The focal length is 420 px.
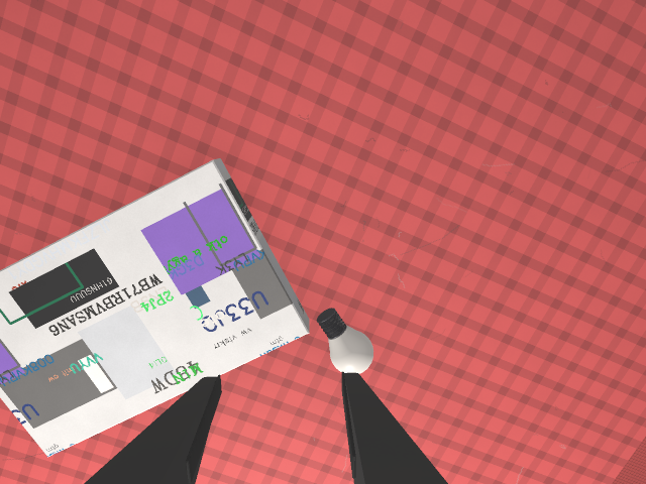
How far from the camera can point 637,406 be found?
297 mm

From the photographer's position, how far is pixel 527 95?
24.2 cm

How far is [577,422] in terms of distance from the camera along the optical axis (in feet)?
0.977

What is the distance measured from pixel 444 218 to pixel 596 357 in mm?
149

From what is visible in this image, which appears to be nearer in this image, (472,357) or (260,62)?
(260,62)

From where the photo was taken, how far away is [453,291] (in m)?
0.270

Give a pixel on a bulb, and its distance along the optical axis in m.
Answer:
[345, 344], 0.250 m

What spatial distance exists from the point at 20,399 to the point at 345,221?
8.85 inches

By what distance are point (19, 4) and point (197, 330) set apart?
0.199 metres

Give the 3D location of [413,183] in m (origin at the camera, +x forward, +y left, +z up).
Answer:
(0.252, -0.055, 0.036)

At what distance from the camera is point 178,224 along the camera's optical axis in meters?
0.231

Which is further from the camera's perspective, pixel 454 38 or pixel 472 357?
pixel 472 357

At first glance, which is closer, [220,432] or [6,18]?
[6,18]

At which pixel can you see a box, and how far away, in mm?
(140, 309), 242 mm

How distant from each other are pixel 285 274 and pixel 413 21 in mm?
164

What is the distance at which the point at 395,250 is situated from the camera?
262 mm

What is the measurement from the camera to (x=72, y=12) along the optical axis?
0.730ft

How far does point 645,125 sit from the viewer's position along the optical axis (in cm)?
24.9

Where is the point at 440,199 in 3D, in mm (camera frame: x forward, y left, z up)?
(255, -72, 26)
